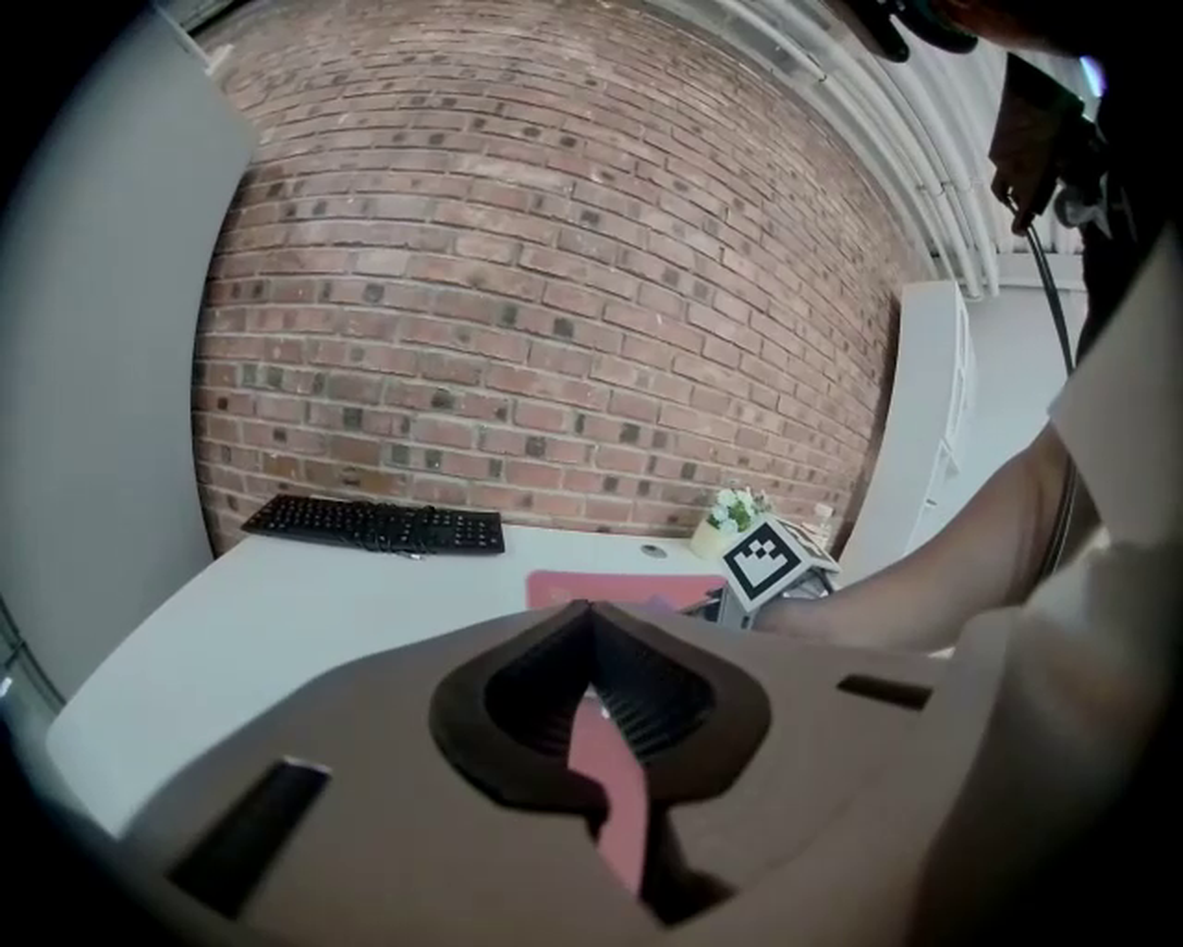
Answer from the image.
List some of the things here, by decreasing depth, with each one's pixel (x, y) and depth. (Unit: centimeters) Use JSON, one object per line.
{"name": "potted plant", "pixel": [734, 511], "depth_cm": 53.3}
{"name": "pink mat", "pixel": [544, 587], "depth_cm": 39.3}
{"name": "black keyboard", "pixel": [383, 528], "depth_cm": 38.5}
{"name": "white fiducial marker cube", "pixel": [771, 557], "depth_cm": 19.9}

